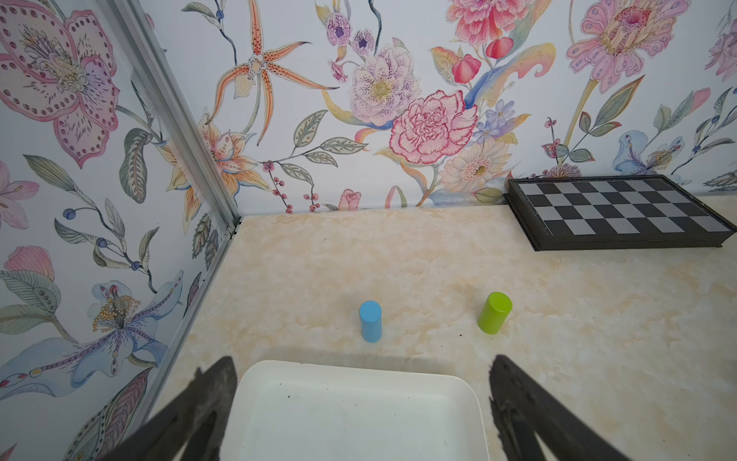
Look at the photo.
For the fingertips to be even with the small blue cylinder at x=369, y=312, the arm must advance nineteen centimetres.
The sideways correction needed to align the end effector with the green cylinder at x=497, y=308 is seventeen centimetres to the right.
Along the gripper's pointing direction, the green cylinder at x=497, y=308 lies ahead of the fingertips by nineteen centimetres.
